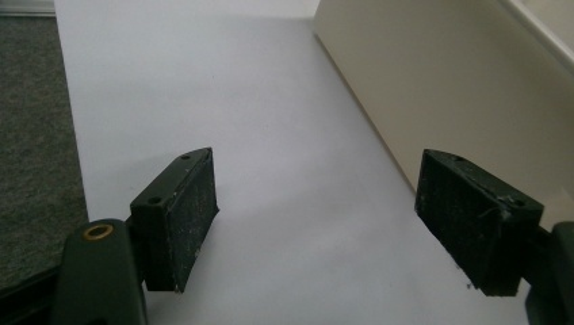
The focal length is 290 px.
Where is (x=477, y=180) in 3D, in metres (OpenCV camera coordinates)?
(0.047, 0.004, 0.073)

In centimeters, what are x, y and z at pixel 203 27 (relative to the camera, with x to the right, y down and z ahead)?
(-4.8, -7.7, 16.7)

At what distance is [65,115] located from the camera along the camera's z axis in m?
0.826

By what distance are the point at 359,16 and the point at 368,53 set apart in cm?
2.0

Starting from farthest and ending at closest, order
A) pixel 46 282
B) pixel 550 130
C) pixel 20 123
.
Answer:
pixel 20 123 > pixel 550 130 > pixel 46 282

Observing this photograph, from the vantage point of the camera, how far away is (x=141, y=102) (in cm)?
12.9

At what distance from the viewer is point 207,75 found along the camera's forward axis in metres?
0.149

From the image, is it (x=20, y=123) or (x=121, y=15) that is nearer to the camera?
(x=121, y=15)

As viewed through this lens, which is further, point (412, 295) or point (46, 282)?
point (412, 295)

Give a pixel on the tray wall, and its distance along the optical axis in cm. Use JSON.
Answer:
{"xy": [435, 88], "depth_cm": 12.7}

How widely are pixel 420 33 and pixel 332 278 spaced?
0.361ft

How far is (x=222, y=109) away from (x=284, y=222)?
6.2 cm

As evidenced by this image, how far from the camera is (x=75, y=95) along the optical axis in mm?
120

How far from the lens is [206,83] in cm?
14.7

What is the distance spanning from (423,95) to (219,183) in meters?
0.097

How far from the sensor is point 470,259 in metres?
0.072

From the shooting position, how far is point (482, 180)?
0.241 ft

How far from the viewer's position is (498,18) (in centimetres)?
9.9
